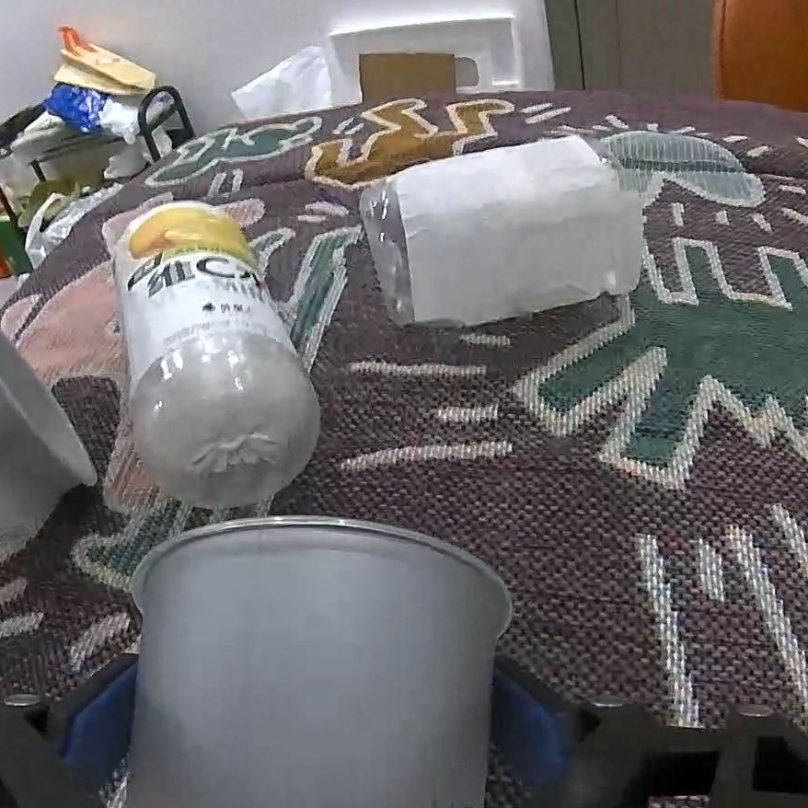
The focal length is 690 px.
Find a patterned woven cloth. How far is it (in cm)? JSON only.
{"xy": [735, 481], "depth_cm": 19.0}
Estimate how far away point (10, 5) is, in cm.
144.1
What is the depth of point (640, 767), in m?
0.075
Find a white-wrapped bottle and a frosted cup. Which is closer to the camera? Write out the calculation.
White-wrapped bottle: pixel (224, 407), depth ≈ 20.5 cm
Frosted cup: pixel (316, 660), depth ≈ 10.6 cm
Comparison: 10.6 < 20.5
Closer to the camera: frosted cup
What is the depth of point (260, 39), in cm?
144.1
